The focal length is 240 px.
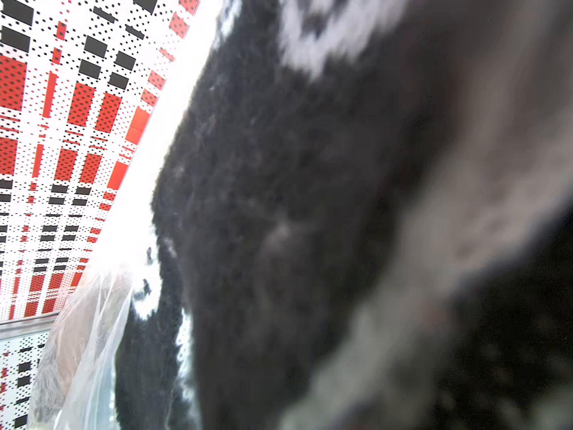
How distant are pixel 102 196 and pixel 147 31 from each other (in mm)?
307

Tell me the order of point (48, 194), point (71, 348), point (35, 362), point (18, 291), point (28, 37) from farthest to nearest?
point (35, 362) → point (18, 291) → point (48, 194) → point (71, 348) → point (28, 37)

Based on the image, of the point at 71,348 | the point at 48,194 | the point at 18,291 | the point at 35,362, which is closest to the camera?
the point at 71,348

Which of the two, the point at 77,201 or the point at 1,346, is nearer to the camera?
the point at 77,201

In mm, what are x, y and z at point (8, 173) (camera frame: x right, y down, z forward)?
(-438, -60, 353)

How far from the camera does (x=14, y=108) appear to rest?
302mm

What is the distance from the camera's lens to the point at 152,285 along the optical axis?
0.378 feet

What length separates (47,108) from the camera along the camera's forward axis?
320 millimetres

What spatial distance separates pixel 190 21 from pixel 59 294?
71.3cm

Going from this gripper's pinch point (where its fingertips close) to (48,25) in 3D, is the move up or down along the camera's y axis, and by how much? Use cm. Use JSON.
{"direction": "up", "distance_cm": 25.6}

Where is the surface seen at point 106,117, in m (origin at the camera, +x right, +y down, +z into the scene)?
(-0.288, -0.146, 0.367)

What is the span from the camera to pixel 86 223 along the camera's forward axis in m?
0.49

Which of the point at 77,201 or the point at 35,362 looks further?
the point at 35,362

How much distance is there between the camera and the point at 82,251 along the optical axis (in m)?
0.54

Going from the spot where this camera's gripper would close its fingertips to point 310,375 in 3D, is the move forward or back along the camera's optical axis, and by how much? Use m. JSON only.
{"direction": "back", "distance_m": 0.036}

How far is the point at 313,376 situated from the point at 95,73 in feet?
1.44

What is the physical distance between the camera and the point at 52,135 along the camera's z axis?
1.141 feet

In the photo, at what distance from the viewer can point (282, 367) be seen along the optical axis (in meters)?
0.06

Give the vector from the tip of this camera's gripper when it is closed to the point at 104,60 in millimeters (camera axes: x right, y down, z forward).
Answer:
(-246, -246, 218)

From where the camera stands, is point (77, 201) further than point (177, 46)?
Yes

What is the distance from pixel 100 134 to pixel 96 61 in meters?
0.11

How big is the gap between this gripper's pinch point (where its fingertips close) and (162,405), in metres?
0.06

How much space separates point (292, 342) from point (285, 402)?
0.01m

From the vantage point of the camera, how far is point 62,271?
558 mm

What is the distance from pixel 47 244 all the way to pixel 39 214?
9.3 centimetres

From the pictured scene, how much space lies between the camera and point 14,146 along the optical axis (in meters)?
0.33

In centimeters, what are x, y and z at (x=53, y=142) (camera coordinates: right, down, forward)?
(-36.5, -10.5, 35.4)
